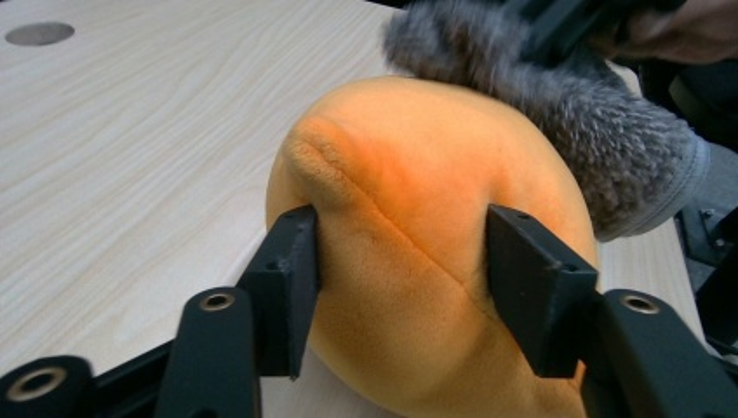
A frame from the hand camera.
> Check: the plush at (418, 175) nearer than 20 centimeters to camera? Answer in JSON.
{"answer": true}
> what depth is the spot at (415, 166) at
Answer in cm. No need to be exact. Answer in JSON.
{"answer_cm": 9}
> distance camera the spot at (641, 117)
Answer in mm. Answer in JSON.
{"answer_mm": 130}
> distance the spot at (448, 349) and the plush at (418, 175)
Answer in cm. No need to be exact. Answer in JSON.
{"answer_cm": 4}
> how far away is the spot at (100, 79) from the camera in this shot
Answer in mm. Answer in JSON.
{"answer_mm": 291}
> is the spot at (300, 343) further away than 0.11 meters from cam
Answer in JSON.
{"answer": false}
